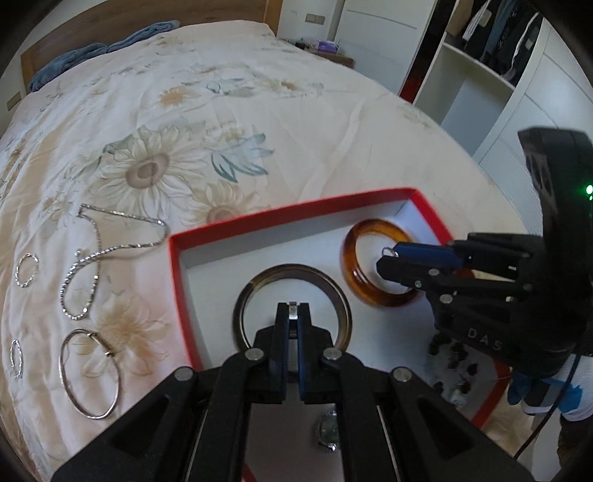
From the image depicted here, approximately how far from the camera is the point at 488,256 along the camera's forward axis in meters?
0.12

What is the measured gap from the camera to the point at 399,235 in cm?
18.6

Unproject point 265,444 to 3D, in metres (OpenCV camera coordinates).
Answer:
(-0.017, 0.116, 0.099)

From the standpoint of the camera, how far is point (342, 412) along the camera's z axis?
53mm

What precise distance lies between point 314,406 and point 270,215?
0.402ft

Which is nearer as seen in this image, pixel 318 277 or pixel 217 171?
pixel 318 277

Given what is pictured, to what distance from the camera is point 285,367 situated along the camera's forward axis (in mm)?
78

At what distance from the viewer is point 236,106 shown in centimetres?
26.3

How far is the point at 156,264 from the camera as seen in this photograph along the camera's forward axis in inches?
5.73

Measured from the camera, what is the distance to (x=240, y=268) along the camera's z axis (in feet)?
0.49

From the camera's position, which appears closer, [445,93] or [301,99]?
[301,99]

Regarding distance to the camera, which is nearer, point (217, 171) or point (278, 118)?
point (217, 171)

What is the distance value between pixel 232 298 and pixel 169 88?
0.41 metres

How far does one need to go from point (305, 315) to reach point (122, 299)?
128 mm

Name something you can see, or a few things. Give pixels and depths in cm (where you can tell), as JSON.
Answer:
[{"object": "thin hoop bangle", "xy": [90, 370]}, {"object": "floral bedspread", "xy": [222, 129], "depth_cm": 22.6}, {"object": "amber bangle", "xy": [350, 259]}, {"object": "watch", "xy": [328, 430], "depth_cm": 10.7}, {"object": "dark bangle", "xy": [256, 283]}, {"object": "red box", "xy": [178, 259], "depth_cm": 12.0}]

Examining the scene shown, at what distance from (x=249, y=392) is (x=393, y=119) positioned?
0.41 meters

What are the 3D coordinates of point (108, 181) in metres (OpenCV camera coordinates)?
(-0.187, -0.070, 0.165)

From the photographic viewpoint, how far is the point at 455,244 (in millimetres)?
136
